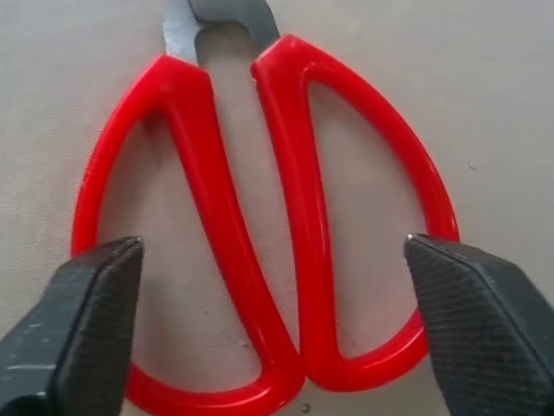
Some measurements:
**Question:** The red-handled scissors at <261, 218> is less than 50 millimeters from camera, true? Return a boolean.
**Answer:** false

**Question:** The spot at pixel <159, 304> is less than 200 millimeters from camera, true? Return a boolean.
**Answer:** true

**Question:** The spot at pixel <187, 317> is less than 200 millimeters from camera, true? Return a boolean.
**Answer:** true

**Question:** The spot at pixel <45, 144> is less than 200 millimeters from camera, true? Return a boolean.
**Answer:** true

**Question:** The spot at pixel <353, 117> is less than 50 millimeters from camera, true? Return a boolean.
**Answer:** false

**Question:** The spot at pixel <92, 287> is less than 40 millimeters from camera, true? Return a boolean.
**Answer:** false

